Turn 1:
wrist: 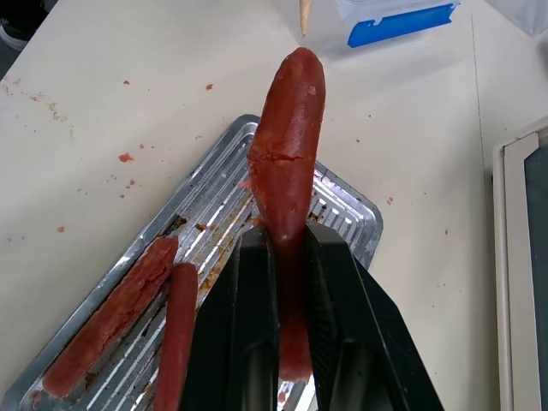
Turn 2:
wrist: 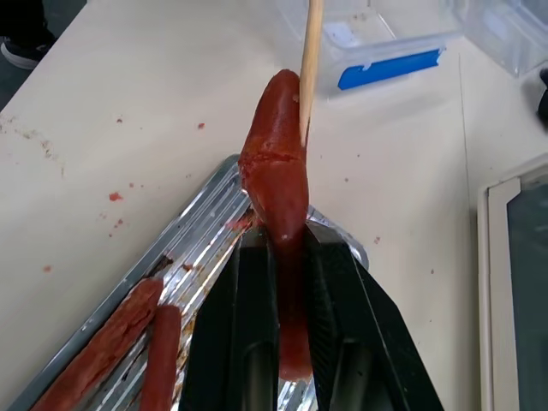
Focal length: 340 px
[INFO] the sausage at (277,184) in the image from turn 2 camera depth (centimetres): 8.5
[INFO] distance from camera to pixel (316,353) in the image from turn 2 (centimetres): 7.1
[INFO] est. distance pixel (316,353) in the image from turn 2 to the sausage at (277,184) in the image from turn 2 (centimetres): 4.0
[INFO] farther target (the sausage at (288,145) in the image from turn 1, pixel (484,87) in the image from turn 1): pixel (484,87) in the image from turn 1
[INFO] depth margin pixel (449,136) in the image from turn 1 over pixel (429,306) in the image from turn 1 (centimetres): 8.4
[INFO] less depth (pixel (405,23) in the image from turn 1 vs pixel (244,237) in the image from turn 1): pixel (244,237) in the image from turn 1
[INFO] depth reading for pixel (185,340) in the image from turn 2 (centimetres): 20.1
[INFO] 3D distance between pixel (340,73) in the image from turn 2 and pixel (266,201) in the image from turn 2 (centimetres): 24.1
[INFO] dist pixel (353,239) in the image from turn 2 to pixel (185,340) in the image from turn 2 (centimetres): 14.6
